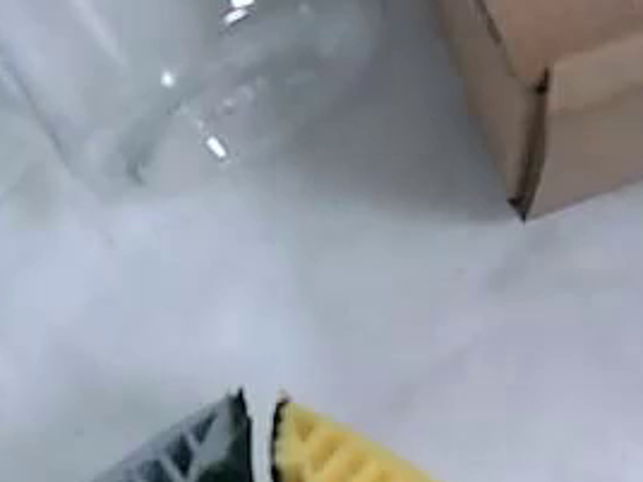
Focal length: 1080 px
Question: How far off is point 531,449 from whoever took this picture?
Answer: The depth is 16.3 centimetres.

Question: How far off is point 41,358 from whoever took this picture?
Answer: The depth is 17.3 centimetres.

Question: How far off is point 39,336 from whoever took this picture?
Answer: The depth is 17.3 centimetres.

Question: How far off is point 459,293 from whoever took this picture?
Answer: The depth is 16.6 centimetres.

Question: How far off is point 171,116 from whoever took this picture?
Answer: The depth is 16.4 centimetres.

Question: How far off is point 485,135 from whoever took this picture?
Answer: The depth is 17.3 centimetres.

